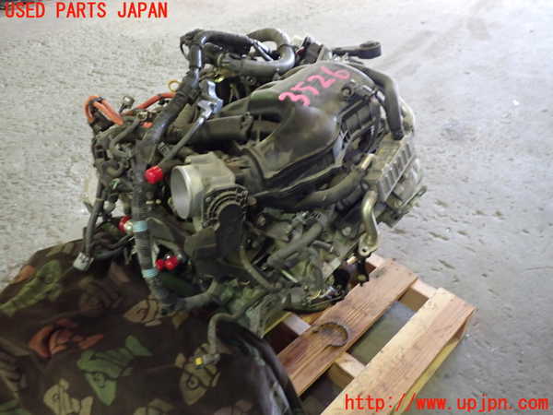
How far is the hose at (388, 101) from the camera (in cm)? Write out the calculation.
Endpoints: (355, 62), (400, 139)
Physical size ≈ 19.3 cm
Size in pixels = √((400 − 355)² + (139 − 62)²) = 89 px
Focal length ≈ 480 px
Depth = focal length × physical size / size in pixels = 480 × 19.3 / 89 = 104.1 cm
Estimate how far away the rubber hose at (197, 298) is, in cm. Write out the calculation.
Endpoints: (175, 310), (220, 286)
Physical size ≈ 9.5 cm
Size in pixels = √((220 − 175)² + (310 − 286)²) = 51 px
Depth = focal length × physical size / size in pixels = 480 × 9.5 / 51 = 89.4 cm
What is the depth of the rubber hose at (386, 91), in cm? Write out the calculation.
Endpoints: (356, 62), (401, 139)
Physical size ≈ 19.3 cm
Size in pixels = √((401 − 356)² + (139 − 62)²) = 89 px
Depth = focal length × physical size / size in pixels = 480 × 19.3 / 89 = 104.1 cm
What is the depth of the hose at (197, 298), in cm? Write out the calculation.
Endpoints: (174, 310), (220, 285)
Physical size ≈ 9.6 cm
Size in pixels = √((220 − 174)² + (310 − 285)²) = 52 px
Depth = focal length × physical size / size in pixels = 480 × 9.6 / 52 = 88.6 cm
